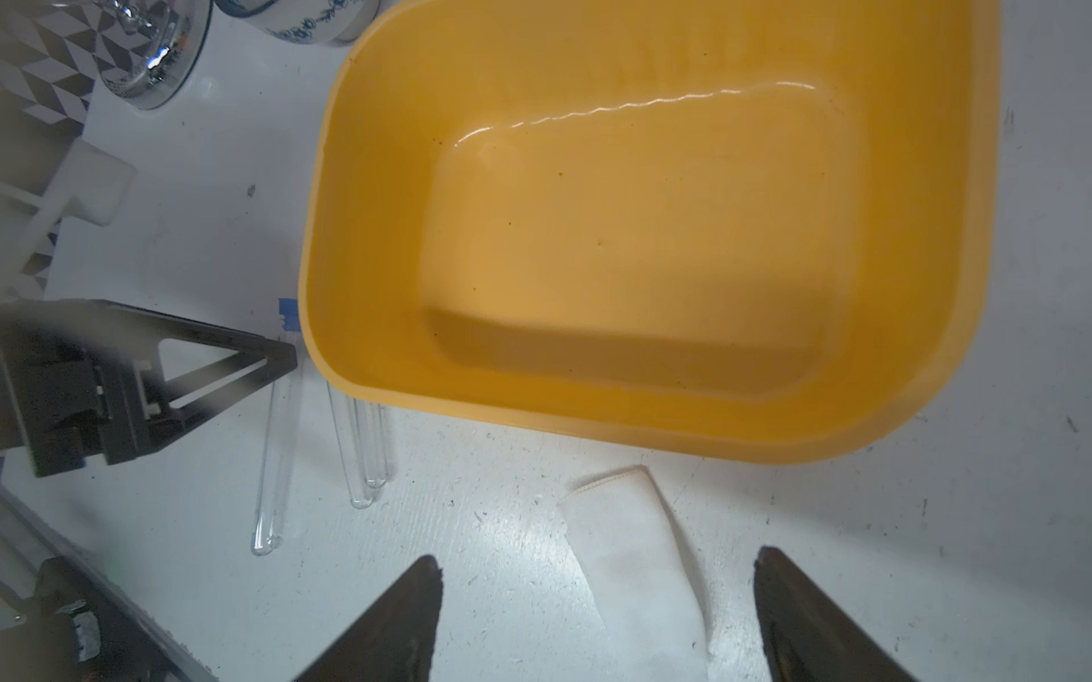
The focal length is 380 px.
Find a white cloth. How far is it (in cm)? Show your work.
Position in the image: (632, 554)
Opposite edges: (593, 601), (687, 565)
Size in pixels = √((687 - 593)² + (601 - 565)²) = 101 px
Real size ≈ 4.7 cm
Distance from the camera = focal length · real size / size in pixels = 380 · 4.7 / 101 = 17.7 cm
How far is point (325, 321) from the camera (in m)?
0.175
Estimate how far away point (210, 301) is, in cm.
31.2
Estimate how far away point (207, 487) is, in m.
0.292
